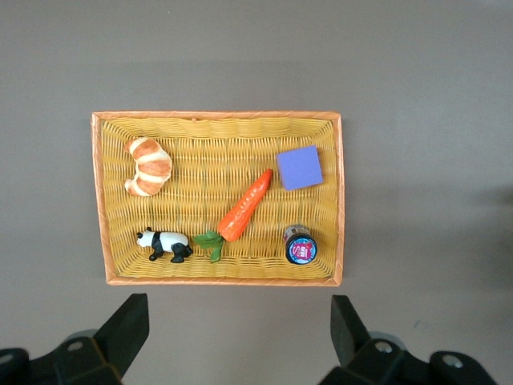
object length the yellow-orange woven tray (centimetres): 39.8
the yellow-orange woven tray width (real) (centimetres): 27.8
